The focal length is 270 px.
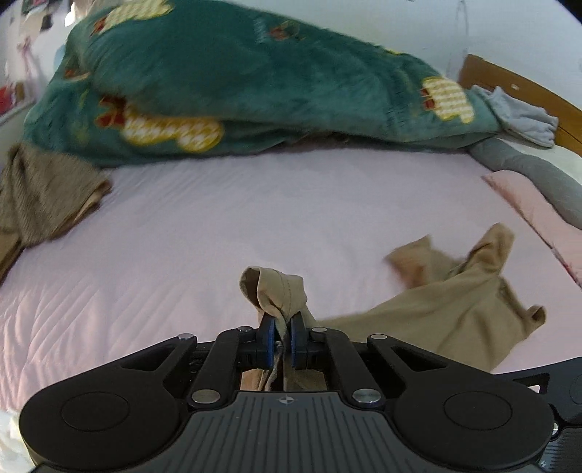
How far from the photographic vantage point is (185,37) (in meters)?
0.38

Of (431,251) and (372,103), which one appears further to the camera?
(372,103)

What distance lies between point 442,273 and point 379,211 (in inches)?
7.14

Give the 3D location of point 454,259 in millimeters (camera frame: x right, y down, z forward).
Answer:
(270, 4, 395)

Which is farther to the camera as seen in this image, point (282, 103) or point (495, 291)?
point (282, 103)

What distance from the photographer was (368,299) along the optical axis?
0.34 metres

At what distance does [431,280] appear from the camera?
0.34 metres

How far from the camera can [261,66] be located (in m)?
0.45

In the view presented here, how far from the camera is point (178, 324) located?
0.933ft

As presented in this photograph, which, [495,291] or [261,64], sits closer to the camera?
[495,291]

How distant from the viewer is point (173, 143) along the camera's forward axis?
1.620 feet

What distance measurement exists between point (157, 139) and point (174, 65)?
158 millimetres

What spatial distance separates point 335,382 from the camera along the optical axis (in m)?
0.08

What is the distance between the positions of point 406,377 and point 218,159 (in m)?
0.58

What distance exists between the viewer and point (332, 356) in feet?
0.28

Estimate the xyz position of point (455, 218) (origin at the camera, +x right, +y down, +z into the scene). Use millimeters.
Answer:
(366, -85, 523)

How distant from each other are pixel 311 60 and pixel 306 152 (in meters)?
0.23

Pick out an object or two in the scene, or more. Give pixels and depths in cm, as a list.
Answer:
- pink bed sheet (254, 218): 43.3 cm
- tan garment (447, 312): 30.4 cm
